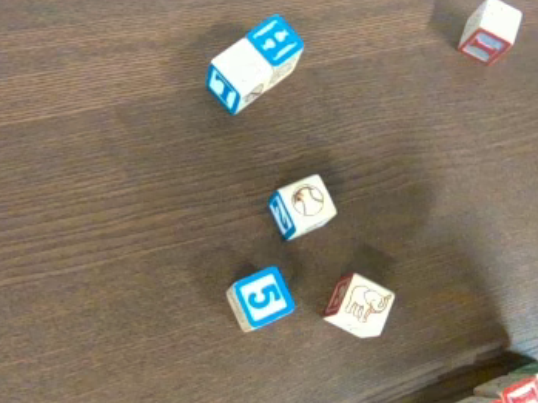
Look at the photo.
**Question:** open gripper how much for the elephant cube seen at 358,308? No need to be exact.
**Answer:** 4 centimeters

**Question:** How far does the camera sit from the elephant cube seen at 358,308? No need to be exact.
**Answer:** 31 centimeters

